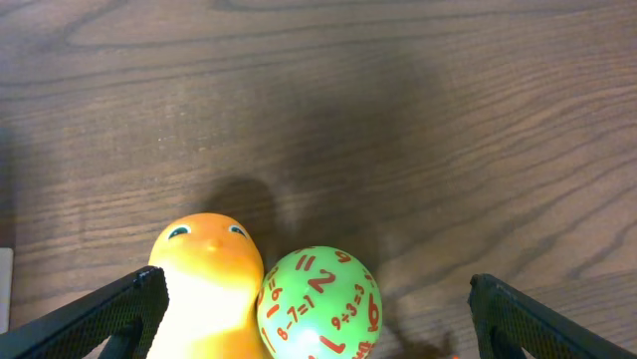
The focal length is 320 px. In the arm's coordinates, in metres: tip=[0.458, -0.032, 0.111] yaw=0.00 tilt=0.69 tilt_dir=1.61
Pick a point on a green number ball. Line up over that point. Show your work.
Green number ball: at (318, 304)
Where the gripper would land: (319, 285)
Error right in the image ≈ 0.000 m
Error up in the image ≈ -0.008 m
Image right, in the arm's axes = (cos(yaw), sin(yaw)) = (cos(0.00), sin(0.00)) = (1.000, 0.000)
Image up, in the arm's axes = (-sin(yaw), cos(yaw)) = (0.000, 1.000)
Move = error right × image right + error up × image up = 0.000 × (1.000, 0.000) + (-0.008) × (0.000, 1.000) = (0.000, -0.008) m
Target = tip + move = (0.458, -0.032) + (0.000, -0.008) = (0.458, -0.040) m
Distance to move = √(0.000² + (-0.008)²) = 0.008 m
Already lined up (within 0.02 m)? 0.008 < 0.02, so yes
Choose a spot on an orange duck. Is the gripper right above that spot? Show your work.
Orange duck: at (207, 284)
Where the gripper would land: (319, 285)
Error right in the image ≈ -0.052 m
Error up in the image ≈ 0.000 m
Image right, in the arm's axes = (cos(yaw), sin(yaw)) = (cos(0.00), sin(0.00)) = (1.000, 0.000)
Image up, in the arm's axes = (-sin(yaw), cos(yaw)) = (0.000, 1.000)
Move = error right × image right + error up × image up = -0.052 × (1.000, 0.000) + 0.000 × (0.000, 1.000) = (-0.052, 0.000) m
Target = tip + move = (0.458, -0.032) + (-0.052, 0.000) = (0.406, -0.032) m
Distance to move = √((-0.052)² + 0.000²) = 0.052 m
Lined up (within 0.02 m)? 0.052 ≥ 0.02, so no
